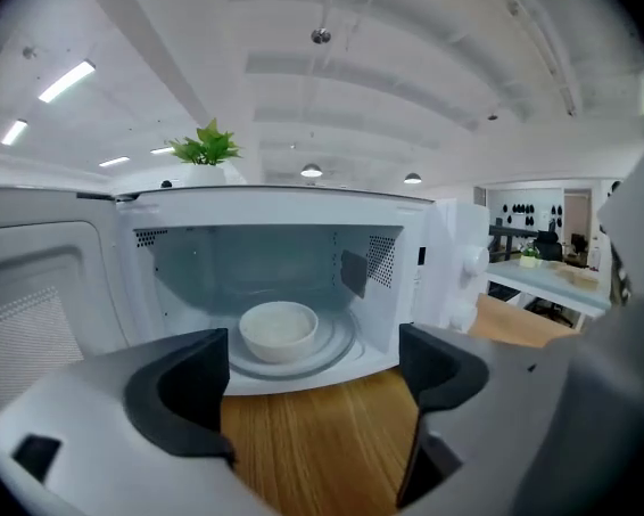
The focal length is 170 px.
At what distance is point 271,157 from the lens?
4.749m

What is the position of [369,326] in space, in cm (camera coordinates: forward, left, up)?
(26.0, -7.5, -10.8)

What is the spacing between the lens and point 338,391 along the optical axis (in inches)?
8.10

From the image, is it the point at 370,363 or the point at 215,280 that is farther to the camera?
the point at 215,280

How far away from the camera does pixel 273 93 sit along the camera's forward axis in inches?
97.92

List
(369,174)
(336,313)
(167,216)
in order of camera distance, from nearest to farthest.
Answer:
1. (167,216)
2. (336,313)
3. (369,174)

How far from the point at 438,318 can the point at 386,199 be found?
6.62 inches

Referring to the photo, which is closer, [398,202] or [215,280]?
[398,202]

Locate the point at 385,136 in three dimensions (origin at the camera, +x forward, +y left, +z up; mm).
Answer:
(3950, -1779, 3329)

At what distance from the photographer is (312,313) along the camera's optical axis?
0.236 meters

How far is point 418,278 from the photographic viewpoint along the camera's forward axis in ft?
0.685

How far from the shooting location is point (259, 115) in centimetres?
305.0

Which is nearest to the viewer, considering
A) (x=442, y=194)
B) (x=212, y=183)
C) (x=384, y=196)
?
(x=384, y=196)

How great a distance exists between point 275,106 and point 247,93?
85.6 centimetres

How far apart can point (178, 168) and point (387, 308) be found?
5.446 meters

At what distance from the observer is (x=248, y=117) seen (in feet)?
8.540

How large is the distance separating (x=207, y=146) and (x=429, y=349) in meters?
0.300

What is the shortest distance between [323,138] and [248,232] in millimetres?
4877

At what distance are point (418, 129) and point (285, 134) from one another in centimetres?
355.3

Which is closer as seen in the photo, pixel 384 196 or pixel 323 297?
pixel 384 196

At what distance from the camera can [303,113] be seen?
3.126 metres

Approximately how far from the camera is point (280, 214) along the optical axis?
0.147 metres

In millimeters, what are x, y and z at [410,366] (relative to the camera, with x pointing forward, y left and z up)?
(88, -52, -64)
